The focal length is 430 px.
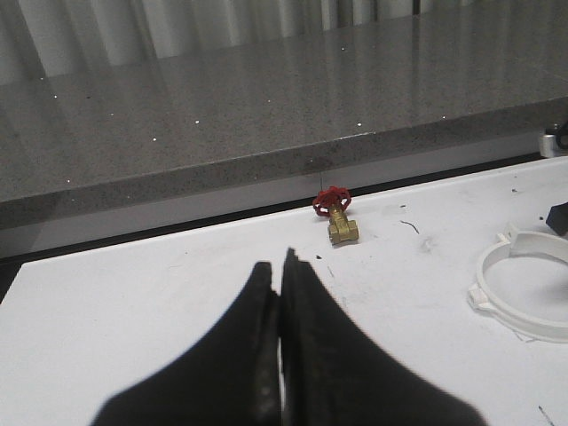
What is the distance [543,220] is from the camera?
0.52 m

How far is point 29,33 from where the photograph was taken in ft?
3.40

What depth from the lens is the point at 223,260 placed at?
54.0 centimetres

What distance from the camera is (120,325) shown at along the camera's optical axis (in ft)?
1.54

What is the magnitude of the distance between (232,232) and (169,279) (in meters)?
0.11

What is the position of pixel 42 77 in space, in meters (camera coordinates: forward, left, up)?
(1.100, 0.608, 0.290)

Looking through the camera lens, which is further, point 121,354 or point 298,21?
point 298,21

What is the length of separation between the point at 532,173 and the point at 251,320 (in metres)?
0.63

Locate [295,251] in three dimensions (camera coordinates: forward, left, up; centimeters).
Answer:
(53.4, -1.4, -7.2)

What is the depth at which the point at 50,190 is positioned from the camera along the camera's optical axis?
0.56 metres

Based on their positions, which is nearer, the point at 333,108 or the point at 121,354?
the point at 121,354

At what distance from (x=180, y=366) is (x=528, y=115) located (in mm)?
637

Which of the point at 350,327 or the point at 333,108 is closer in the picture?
the point at 350,327

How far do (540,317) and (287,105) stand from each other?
1.487ft

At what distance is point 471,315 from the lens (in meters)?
0.42

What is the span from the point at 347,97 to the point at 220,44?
0.55 meters

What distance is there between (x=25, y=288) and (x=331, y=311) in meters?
0.57

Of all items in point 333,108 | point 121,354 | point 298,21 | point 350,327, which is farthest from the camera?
point 298,21

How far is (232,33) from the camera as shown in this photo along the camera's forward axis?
1.09 metres

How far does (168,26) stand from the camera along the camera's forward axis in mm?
1056

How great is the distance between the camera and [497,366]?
370 millimetres

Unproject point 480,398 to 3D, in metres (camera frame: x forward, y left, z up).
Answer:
(0.349, -0.156, -0.163)

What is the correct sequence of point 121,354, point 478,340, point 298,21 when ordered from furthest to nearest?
1. point 298,21
2. point 121,354
3. point 478,340
